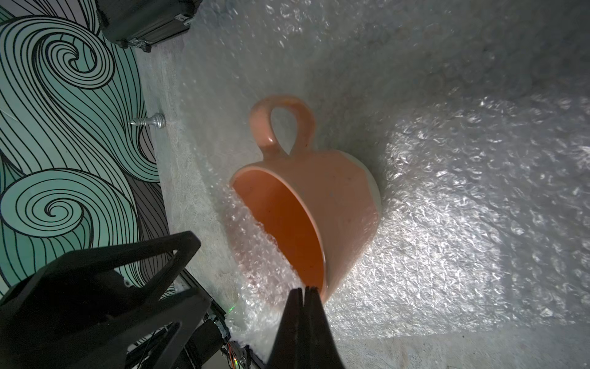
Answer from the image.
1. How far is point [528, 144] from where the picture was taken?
11.5 centimeters
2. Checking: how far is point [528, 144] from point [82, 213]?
75.3 centimeters
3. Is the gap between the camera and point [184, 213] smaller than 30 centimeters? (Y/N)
N
